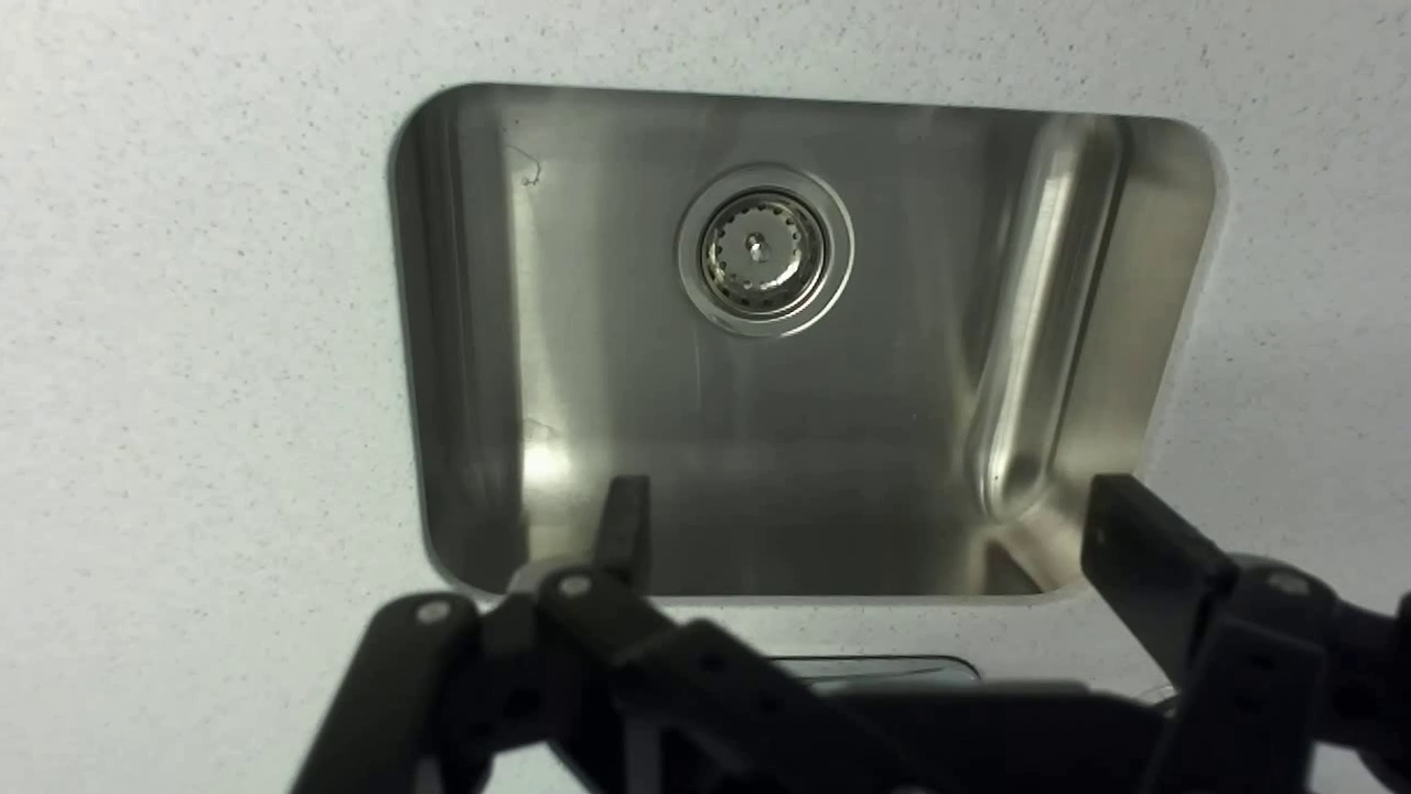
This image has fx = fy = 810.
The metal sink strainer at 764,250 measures 11.6 cm across.
